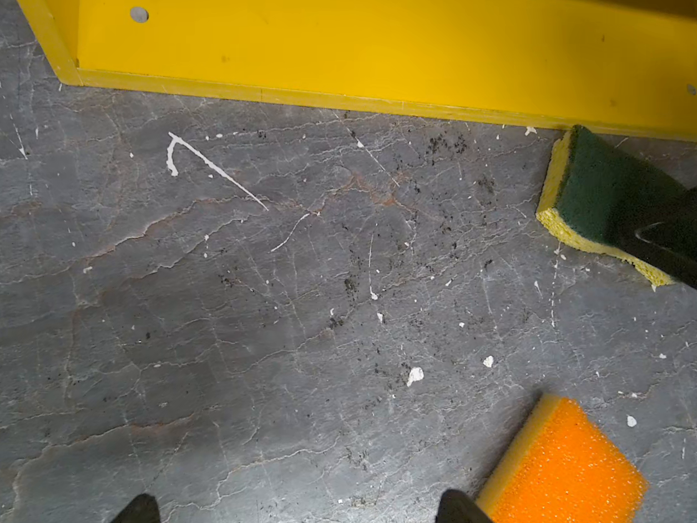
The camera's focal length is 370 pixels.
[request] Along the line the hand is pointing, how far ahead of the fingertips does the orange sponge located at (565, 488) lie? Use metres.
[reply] 0.080 metres ahead.
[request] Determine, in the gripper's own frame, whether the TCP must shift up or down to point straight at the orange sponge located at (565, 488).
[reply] Shift down.
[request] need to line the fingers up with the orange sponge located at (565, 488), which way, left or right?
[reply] Right!
